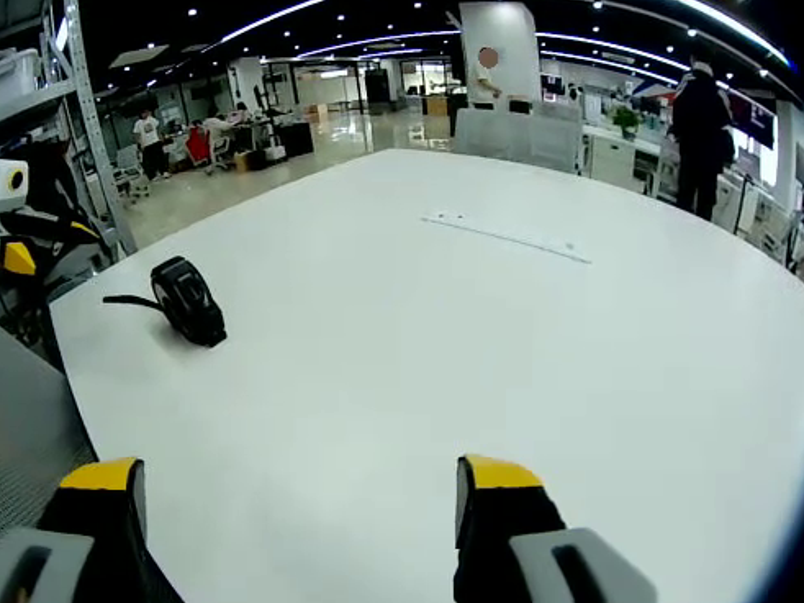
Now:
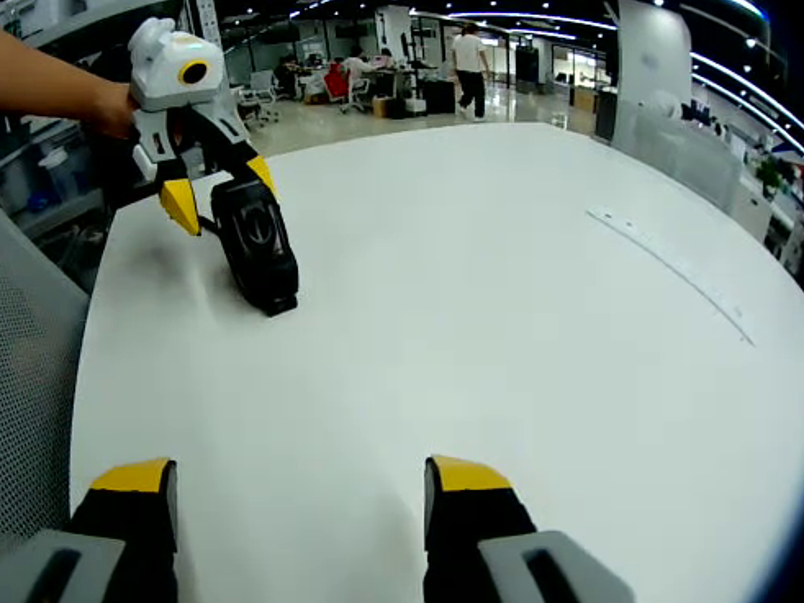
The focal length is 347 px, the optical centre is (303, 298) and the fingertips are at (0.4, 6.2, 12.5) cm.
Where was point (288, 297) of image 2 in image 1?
[220, 331]
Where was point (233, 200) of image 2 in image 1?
[169, 276]
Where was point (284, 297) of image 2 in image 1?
[218, 331]
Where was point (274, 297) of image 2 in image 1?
[212, 332]
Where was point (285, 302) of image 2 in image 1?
[219, 334]
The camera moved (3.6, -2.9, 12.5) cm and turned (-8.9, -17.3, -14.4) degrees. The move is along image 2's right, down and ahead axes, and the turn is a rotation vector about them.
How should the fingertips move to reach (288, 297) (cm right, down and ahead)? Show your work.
In image 1: (220, 331)
Lens distortion: small
Without the rotation = (220, 331) rotated by (8.9, 17.3, 14.4) degrees = (327, 269)
Disparity in x = 327 - 288 = 39 px
Pixels from centre = 327 - 303 = 24 px
Depth = (focal length * move right - pixels from centre * move ahead) / disparity = (347 * 3.6 - 24 * 12.5) / 39 = (1249.2 - 300) / 39 = 949.2 / 39 = 24.3 cm
Right of the camera = (x - centre x) * depth / focal length = (288 - 303) * 24.3 / 347 = -1.1 cm
Down from the camera = (y - centre y) * depth / focal length = (297 - 298) * 24.3 / 347 = -0.1 cm
From the fingertips = (right, down, depth) - fingertips = (-1.1, -0.1, 24.3) - (0.4, 6.2, 12.5) = (-1.5, -6.3, 11.8) cm
Between the fingers? no
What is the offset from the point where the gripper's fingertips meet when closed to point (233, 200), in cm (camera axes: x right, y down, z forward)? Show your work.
In image 1: (169, 276)
Lens distortion: small
Without the rotation = (169, 276) rotated by (8.9, 17.3, 14.4) degrees = (293, 205)
Disparity in x = 293 - 233 = 60 px
Pixels from centre = 293 - 303 = -10 px
Depth = (focal length * move right - pixels from centre * move ahead) / disparity = (347 * 3.6 - (-10) * 12.5) / 60 = (1249.2 - (-125)) / 60 = 1374.2 / 60 = 22.9 cm
Right of the camera ~ -4.8 cm
Down from the camera ~ -6.7 cm
From the fingertips = (right, down, depth) - fingertips = (-4.8, -6.7, 22.9) - (0.4, 6.2, 12.5) = (-5.2, -12.9, 10.4) cm
Between the fingers? no
